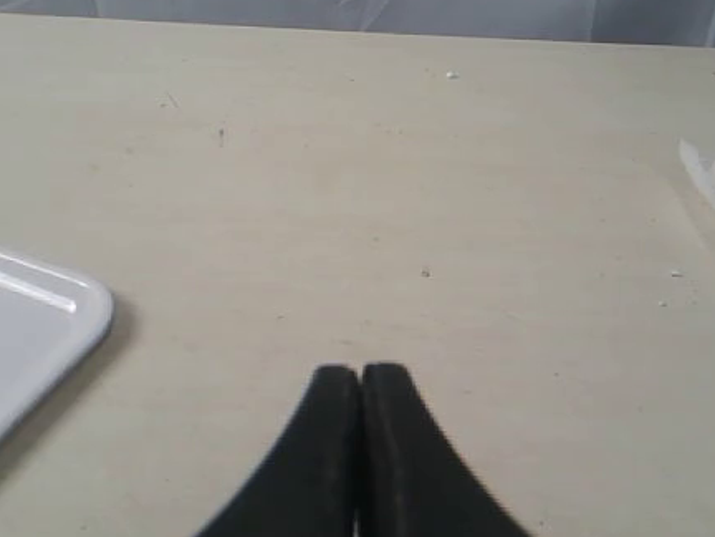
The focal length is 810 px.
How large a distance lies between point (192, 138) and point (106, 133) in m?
0.053

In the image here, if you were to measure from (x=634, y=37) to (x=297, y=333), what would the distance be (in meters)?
0.542

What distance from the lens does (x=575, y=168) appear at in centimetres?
49.9

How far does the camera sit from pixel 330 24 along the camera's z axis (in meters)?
0.771

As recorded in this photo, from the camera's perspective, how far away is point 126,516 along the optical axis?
299 mm

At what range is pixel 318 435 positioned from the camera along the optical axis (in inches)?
3.76

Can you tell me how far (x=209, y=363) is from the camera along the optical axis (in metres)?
0.357

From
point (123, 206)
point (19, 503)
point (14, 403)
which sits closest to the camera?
point (19, 503)

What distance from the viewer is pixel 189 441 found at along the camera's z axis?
325 mm

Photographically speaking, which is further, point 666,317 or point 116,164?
point 116,164

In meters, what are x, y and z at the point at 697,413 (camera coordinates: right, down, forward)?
(0.143, 0.060, 0.349)

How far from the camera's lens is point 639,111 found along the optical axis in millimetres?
560

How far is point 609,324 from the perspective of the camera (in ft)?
1.276

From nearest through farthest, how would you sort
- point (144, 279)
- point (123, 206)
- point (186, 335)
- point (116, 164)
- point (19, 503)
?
point (19, 503), point (186, 335), point (144, 279), point (123, 206), point (116, 164)

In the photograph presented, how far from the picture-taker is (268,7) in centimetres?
76.5

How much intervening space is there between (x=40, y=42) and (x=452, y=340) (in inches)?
16.47

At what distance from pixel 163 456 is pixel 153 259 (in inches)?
4.82

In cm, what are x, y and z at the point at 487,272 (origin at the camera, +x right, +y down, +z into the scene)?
(6.6, 0.2, 41.4)

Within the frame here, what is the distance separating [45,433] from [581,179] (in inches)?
12.77

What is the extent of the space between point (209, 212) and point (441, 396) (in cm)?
17.3

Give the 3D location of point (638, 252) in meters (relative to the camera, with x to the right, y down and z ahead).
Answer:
(0.149, -0.009, 0.434)

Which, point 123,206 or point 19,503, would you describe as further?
point 123,206

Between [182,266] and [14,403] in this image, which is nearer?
[14,403]
